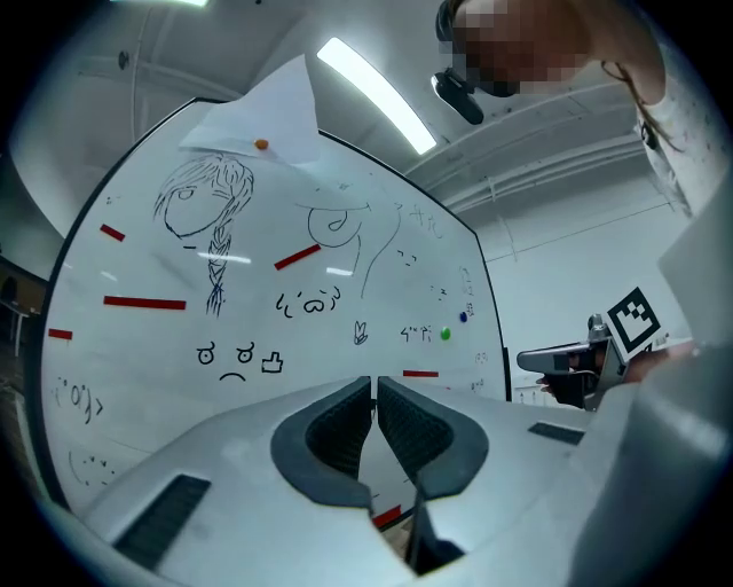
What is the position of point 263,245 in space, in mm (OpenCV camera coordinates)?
(-150, -67, 220)

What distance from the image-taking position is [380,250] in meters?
0.348

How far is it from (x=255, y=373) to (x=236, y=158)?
1.176 ft

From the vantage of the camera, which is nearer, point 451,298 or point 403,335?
point 403,335

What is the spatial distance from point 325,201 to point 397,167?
2.279 m

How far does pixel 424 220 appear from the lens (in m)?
0.497

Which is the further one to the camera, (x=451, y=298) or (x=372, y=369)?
(x=451, y=298)

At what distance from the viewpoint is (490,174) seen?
182.6 centimetres

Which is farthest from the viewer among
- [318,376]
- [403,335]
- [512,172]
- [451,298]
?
[512,172]

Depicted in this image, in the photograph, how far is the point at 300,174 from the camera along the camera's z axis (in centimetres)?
29.0

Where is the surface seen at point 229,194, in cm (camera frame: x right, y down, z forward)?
(-21.7, -15.4, 20.4)

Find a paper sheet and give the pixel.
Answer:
(258, 115)

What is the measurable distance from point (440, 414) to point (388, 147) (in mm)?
2462

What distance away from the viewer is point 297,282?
23.4 cm

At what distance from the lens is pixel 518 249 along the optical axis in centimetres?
169.8

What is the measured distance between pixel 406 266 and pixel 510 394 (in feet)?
2.296

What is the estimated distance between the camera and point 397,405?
84 millimetres

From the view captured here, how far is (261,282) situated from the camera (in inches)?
8.12
